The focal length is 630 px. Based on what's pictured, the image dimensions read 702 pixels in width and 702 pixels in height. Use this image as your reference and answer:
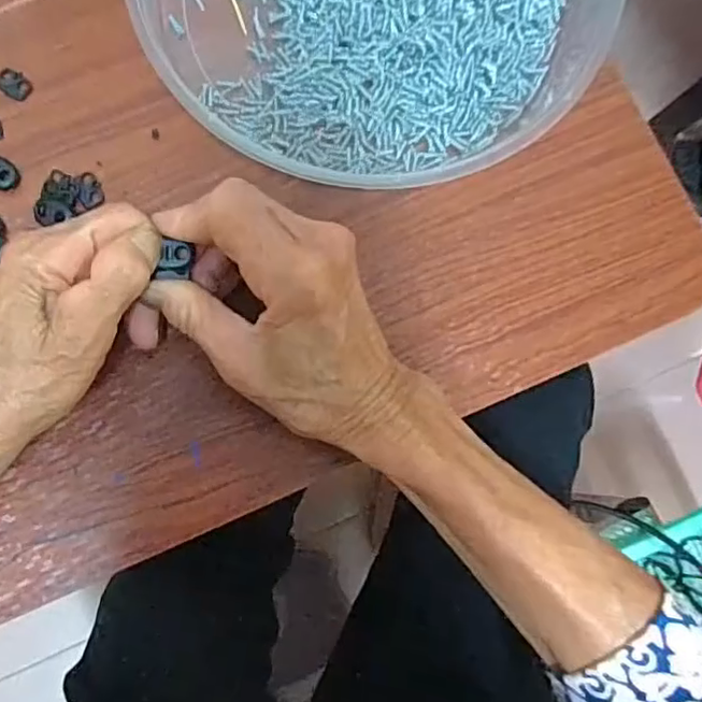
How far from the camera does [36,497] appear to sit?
0.271 metres

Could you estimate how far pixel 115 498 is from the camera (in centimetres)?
28.0

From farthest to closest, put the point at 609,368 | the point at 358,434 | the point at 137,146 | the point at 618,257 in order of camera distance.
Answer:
the point at 609,368 > the point at 618,257 > the point at 137,146 > the point at 358,434

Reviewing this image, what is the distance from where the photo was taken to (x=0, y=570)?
26.2 centimetres

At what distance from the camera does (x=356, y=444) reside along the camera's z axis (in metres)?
0.262

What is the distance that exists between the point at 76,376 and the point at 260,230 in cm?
9.1

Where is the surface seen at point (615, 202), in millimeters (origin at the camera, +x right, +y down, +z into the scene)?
(129, -74, 360)

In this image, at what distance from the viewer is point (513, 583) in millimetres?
279

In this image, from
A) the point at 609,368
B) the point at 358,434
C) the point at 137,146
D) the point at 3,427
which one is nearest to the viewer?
the point at 3,427

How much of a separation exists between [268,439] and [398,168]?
0.503ft

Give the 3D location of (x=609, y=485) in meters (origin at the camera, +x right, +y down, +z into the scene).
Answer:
(0.346, 0.194, 0.959)

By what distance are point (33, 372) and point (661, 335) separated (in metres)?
0.962

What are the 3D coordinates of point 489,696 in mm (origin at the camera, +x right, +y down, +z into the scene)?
(100, 267, 497)

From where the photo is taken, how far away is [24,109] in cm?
30.7

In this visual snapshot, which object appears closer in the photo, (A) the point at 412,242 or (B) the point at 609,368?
(A) the point at 412,242

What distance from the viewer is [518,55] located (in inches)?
14.00

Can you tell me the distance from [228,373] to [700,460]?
0.961 m

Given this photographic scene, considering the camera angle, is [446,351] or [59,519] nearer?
[59,519]

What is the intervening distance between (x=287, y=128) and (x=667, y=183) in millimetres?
198

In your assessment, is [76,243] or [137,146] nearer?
[76,243]

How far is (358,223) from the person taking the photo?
33.2 centimetres

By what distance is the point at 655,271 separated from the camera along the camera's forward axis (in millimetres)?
357

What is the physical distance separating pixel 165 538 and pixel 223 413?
6.6cm
